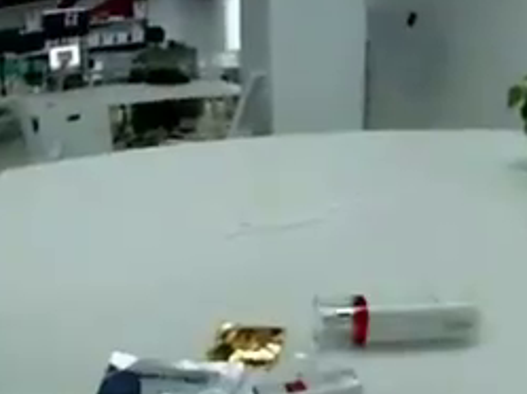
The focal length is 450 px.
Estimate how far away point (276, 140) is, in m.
1.193
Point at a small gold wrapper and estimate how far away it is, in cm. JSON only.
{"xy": [252, 346], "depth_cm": 40.9}
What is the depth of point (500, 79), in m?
2.439
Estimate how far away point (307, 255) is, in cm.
57.5
